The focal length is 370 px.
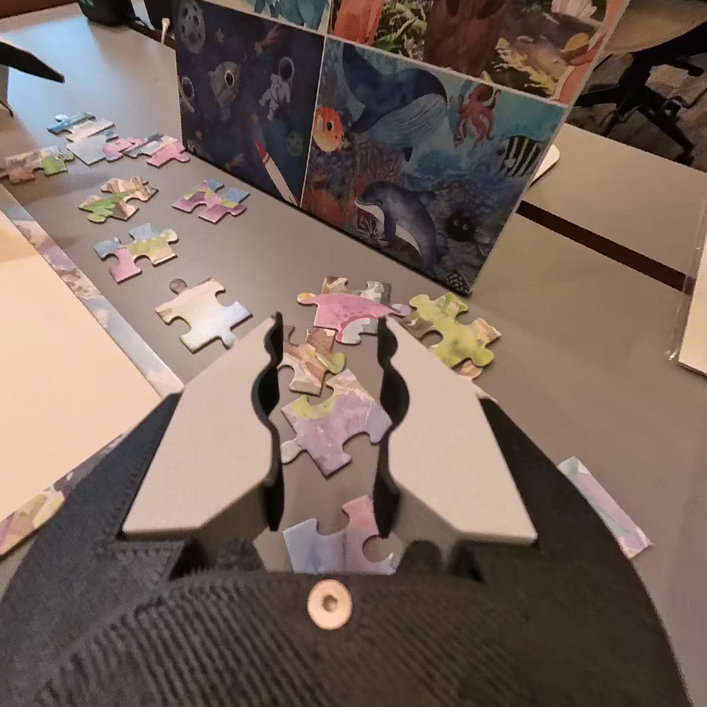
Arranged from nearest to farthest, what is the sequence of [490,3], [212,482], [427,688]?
[427,688]
[212,482]
[490,3]

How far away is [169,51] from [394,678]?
2.181 feet

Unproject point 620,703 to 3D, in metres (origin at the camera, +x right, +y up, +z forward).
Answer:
(0.030, -0.040, 0.044)

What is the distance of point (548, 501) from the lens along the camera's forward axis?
0.230 feet

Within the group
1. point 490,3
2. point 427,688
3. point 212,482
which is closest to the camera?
point 427,688

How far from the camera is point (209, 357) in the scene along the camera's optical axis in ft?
0.710

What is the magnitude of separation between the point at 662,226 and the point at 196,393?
0.377 meters

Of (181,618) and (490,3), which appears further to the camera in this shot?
(490,3)

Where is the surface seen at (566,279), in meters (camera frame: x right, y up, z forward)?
(0.149, 0.053, 0.271)

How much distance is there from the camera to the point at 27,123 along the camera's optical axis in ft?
1.167

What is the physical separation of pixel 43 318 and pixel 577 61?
324 millimetres

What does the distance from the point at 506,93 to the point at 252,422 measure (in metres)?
0.209

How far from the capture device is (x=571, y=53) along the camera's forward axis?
6.76 inches

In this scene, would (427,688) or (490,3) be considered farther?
(490,3)

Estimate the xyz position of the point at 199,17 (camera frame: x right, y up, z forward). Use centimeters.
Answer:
(-11.7, 25.2, 26.6)

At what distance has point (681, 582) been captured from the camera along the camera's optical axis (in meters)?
0.168

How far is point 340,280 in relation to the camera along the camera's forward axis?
0.841 ft

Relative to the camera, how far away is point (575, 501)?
2.78 inches

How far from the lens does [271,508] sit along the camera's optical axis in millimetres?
73

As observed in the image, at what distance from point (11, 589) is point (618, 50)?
29.6 cm

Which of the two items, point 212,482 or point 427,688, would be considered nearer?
point 427,688

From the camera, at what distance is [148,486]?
6.8 cm

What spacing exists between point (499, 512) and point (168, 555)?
57 mm
